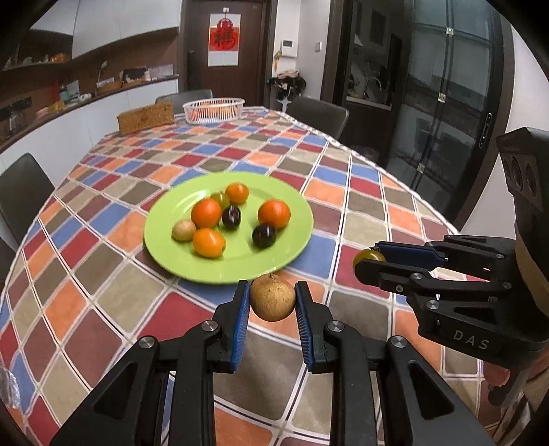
Which half of the frame is the worse place to drop a tool that must not touch the olive-green tomato at x=365, y=256, left or right?
a. left b. right
Answer: b
Starting at the middle of the photo, does the path to the checkered cloth at x=103, y=274 head away from or towards the left border?
a. away from b. towards
Answer: b
Turning the picture a quarter turn counterclockwise, is the olive-green tomato at x=365, y=256 then above or below the tan round fruit at x=273, y=298?
a. above b. below
Answer: a
